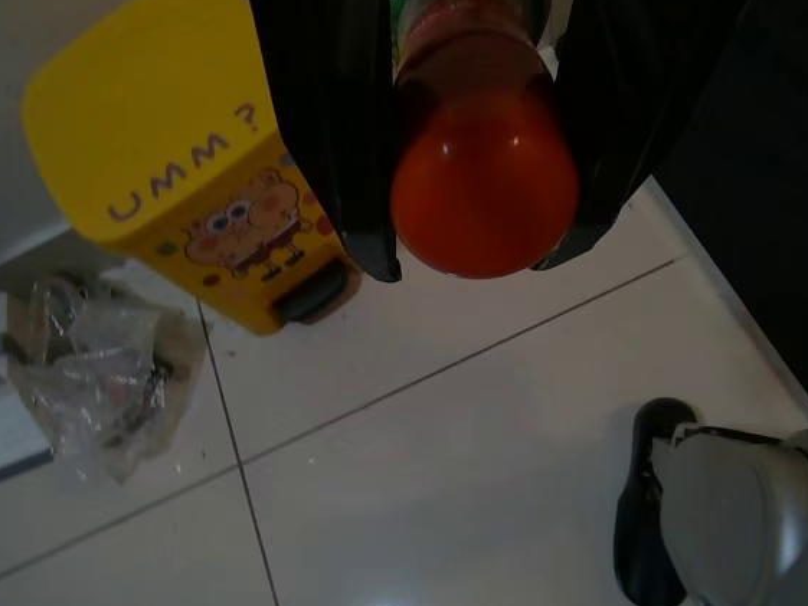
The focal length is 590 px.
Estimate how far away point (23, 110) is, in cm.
39.8
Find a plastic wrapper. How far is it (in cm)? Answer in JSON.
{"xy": [114, 356], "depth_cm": 54.6}
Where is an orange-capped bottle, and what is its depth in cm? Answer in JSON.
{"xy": [486, 187], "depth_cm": 7.1}
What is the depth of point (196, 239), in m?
0.40
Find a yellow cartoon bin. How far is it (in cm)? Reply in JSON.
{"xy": [166, 164], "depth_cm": 36.3}
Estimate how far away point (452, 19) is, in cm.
9.1
